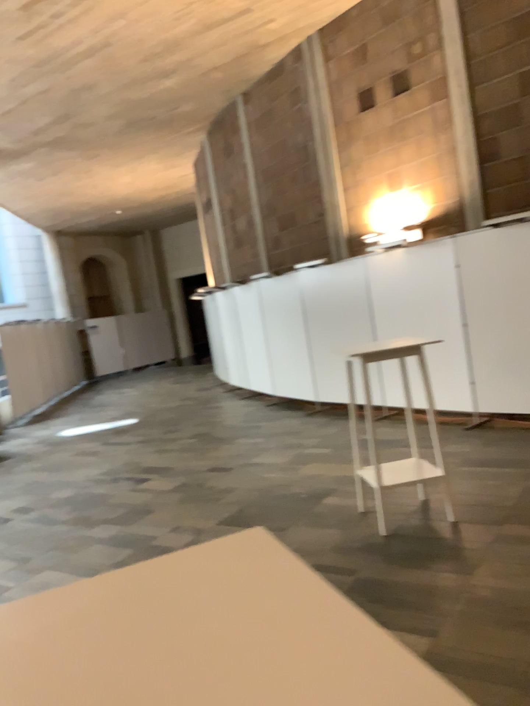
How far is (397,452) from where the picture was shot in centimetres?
491

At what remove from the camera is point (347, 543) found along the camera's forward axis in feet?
12.0

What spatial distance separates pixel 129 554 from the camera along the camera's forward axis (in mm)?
4078

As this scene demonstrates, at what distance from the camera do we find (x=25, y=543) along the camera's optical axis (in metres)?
4.57

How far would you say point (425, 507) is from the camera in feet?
13.3

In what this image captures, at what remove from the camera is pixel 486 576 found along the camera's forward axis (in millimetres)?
3062

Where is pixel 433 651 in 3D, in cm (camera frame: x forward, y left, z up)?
(250, -71, -129)

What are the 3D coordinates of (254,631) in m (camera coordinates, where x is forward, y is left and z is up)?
(0.73, 0.01, -0.35)

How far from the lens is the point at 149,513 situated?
4777mm

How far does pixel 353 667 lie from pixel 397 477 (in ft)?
12.9

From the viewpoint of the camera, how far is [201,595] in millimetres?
837

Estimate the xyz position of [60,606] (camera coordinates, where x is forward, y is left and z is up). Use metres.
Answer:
(0.87, 0.30, -0.39)

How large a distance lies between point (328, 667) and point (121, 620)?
31 centimetres

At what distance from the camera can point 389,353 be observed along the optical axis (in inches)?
152
